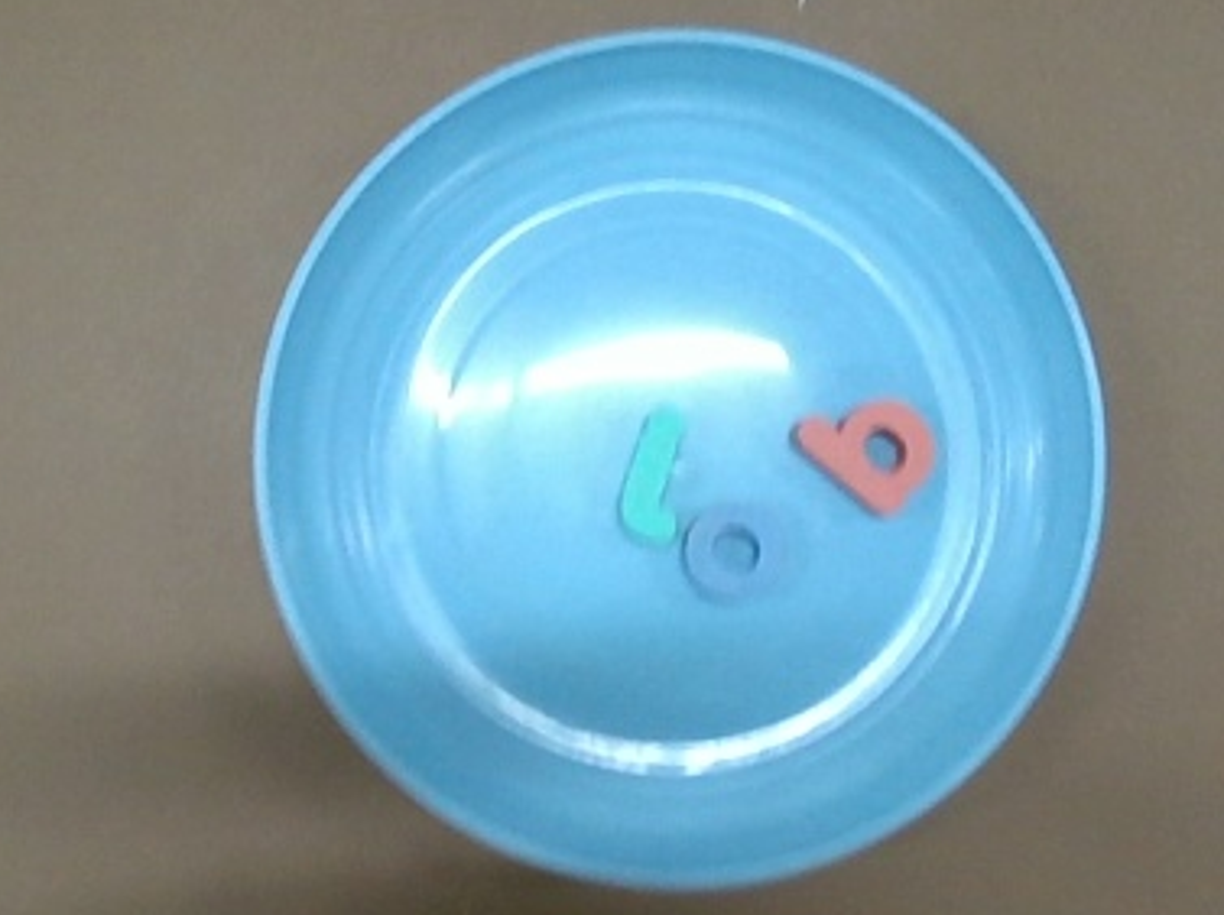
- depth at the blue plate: 30.5 cm.
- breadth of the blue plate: 19.6 cm.
